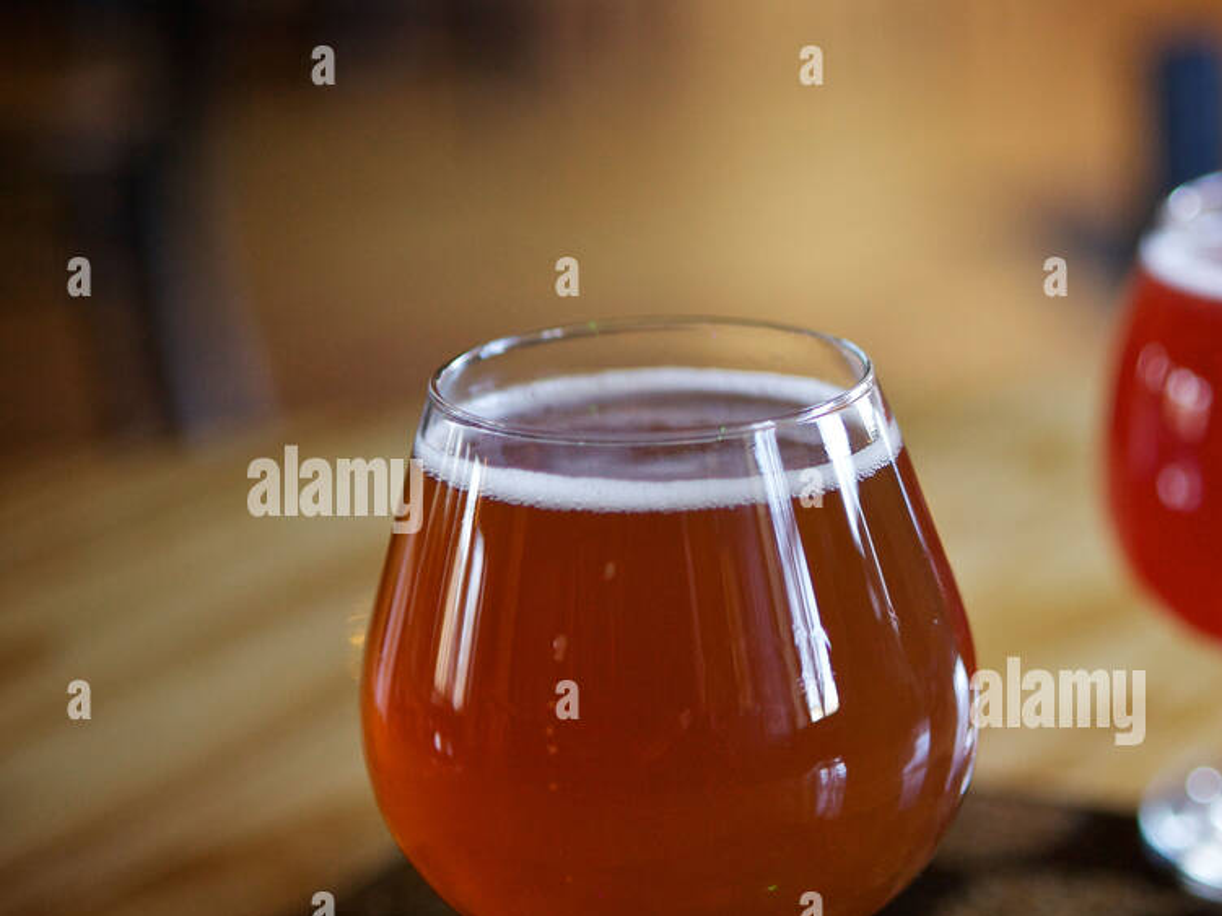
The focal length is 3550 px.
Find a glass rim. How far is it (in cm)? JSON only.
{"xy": [650, 326], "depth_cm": 50.3}
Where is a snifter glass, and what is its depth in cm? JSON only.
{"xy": [676, 768], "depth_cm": 46.7}
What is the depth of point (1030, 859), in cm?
61.0
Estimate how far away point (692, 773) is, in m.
0.467
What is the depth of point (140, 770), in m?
0.637
